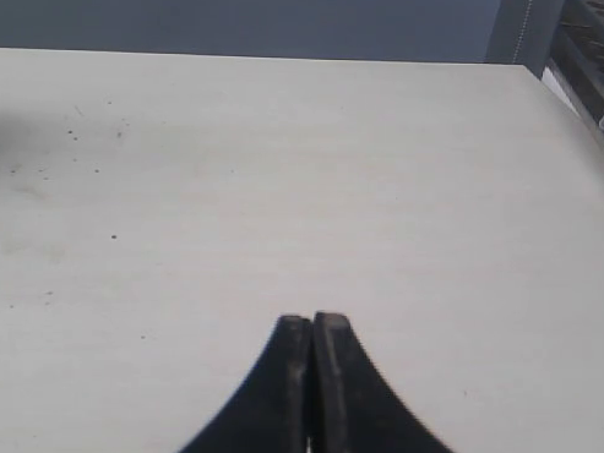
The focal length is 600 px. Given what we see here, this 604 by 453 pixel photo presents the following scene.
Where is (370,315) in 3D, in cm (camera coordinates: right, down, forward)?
(4.2, 5.4, 37.3)

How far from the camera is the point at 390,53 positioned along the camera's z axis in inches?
37.12

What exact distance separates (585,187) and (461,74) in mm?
231

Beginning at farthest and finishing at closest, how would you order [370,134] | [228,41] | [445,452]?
[228,41], [370,134], [445,452]

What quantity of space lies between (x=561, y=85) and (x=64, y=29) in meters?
0.688

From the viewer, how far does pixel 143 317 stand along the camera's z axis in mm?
358

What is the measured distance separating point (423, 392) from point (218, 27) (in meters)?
0.713

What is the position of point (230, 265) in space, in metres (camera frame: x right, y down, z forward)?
(-0.047, 0.025, 0.399)

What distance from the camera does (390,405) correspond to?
8.4 cm

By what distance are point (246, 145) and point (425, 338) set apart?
9.56 inches

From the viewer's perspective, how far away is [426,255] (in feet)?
1.385

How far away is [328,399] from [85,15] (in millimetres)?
913

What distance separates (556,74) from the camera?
0.660 metres

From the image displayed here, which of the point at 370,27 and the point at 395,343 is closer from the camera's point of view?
the point at 395,343

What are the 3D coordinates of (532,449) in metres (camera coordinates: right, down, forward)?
(0.116, 0.112, 0.310)

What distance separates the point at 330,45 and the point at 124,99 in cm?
44.8

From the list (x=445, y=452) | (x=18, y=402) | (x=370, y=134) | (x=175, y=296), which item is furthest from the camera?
(x=370, y=134)

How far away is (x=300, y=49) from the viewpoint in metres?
0.928

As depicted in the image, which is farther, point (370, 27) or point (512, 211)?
point (370, 27)

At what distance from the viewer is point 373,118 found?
0.579 m

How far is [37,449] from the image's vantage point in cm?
29.1

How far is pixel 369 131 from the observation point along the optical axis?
0.556 m

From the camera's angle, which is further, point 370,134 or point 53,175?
point 370,134
